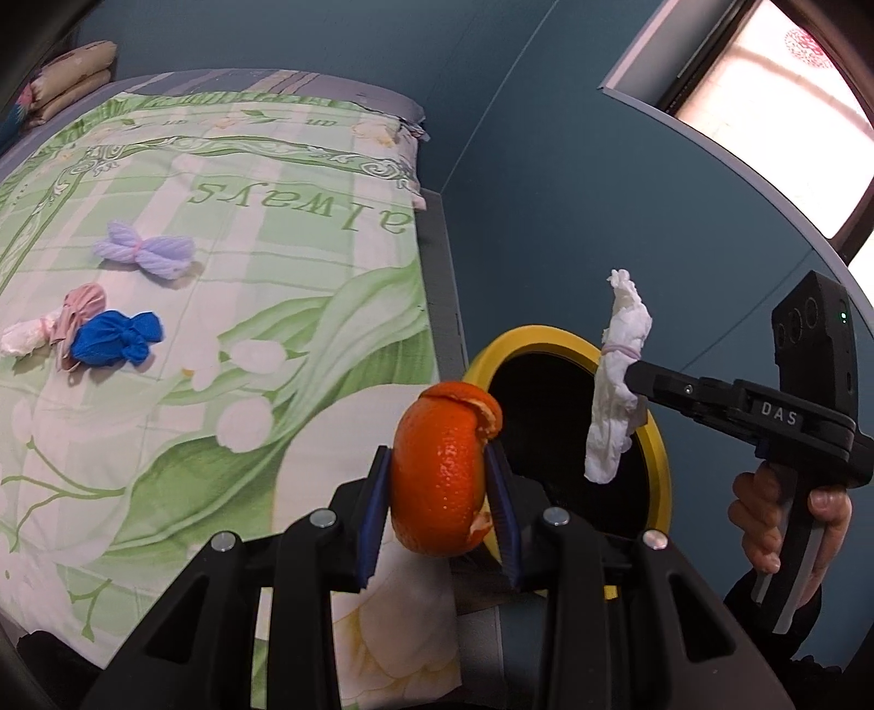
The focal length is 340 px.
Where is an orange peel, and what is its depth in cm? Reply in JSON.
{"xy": [442, 469], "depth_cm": 9.3}
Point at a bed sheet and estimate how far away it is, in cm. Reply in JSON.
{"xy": [284, 229], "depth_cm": 36.0}
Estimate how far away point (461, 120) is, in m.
1.279
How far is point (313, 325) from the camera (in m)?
0.308
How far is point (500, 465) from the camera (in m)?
0.101
